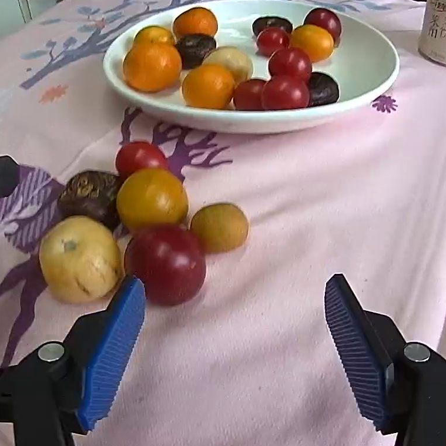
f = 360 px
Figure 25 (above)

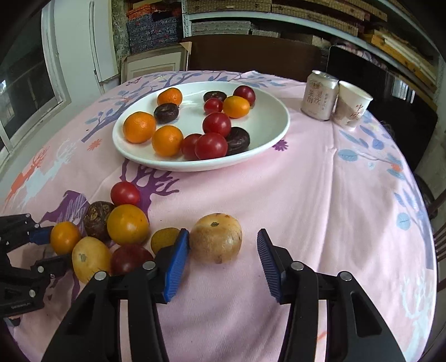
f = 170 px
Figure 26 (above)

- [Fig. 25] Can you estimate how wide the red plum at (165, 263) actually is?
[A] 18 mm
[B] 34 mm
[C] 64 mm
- [B]
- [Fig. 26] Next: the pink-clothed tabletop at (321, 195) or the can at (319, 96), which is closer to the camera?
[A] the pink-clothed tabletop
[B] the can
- [A]
